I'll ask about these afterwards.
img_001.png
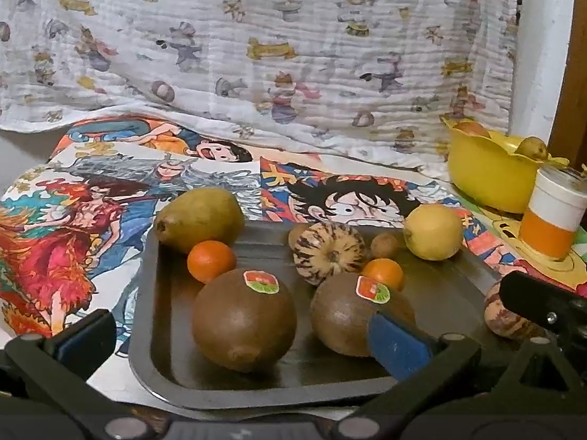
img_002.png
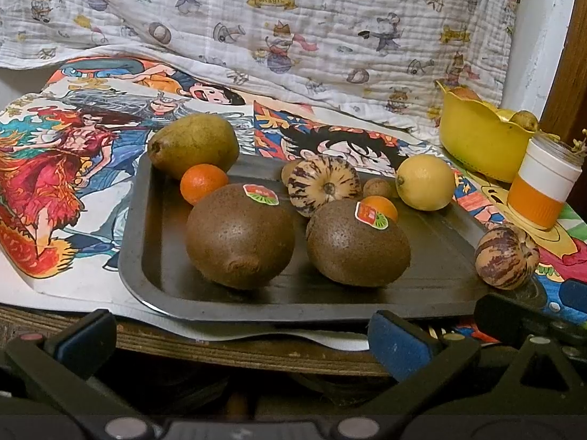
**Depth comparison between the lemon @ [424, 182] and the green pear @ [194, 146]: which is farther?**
the lemon

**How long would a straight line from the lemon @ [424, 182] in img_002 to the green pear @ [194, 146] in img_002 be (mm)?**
approximately 210 mm

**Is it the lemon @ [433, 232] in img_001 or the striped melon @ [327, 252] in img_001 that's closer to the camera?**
the striped melon

